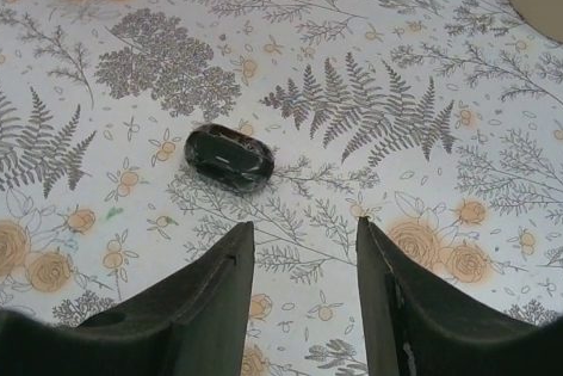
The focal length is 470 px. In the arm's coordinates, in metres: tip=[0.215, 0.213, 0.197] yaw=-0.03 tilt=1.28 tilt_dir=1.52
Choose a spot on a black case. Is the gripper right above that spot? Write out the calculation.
Black case: at (230, 156)
Spot straight below the gripper: (297, 309)
Error right in the image ≈ -0.048 m
Error up in the image ≈ 0.101 m
Image right, in the arm's axes = (cos(yaw), sin(yaw)) = (cos(-0.03), sin(-0.03)) = (1.000, -0.030)
Image up, in the arm's axes = (-sin(yaw), cos(yaw)) = (0.030, 1.000)
Move = error right × image right + error up × image up = -0.048 × (1.000, -0.030) + 0.101 × (0.030, 1.000) = (-0.045, 0.102) m
New position = tip + move = (0.215, 0.213) + (-0.045, 0.102) = (0.170, 0.315) m
Distance to move = √((-0.045)² + 0.102²) = 0.111 m
Lined up (within 0.02 m)? 0.111 ≥ 0.02, so no
